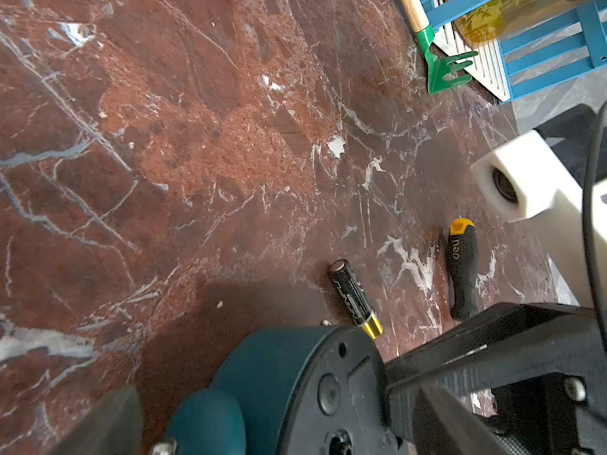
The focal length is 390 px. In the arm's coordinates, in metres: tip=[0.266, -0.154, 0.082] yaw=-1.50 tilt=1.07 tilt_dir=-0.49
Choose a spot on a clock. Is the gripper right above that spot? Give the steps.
Clock: pixel (263, 377)
Where the gripper would land: (139, 389)
Error right in the picture ≈ 0.027 m
Error up in the picture ≈ 0.004 m
Picture right, in the arm's axes = (cos(yaw), sin(yaw)) = (cos(-1.50), sin(-1.50)) = (0.071, -0.997)
Picture up, in the arm's axes = (-sin(yaw), cos(yaw)) = (0.997, 0.071)
Move = error right · picture right + error up · picture up = 0.027 · (0.071, -0.997) + 0.004 · (0.997, 0.071) = (0.006, -0.027) m
Target = tip + move = (0.266, -0.154) + (0.006, -0.027) = (0.272, -0.181) m
Distance to move = √(0.006² + (-0.027)²) = 0.028 m
Lined up (within 0.02 m)? 0.028 ≥ 0.02, so no
